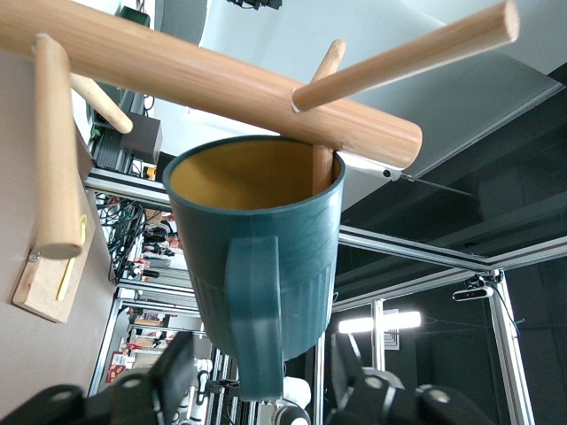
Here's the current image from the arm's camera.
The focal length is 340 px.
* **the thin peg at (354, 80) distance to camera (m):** 0.127
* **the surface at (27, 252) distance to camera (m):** 0.502
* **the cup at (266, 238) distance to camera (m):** 0.128
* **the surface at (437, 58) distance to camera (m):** 0.110
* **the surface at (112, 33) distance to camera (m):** 0.127
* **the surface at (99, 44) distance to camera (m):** 0.126
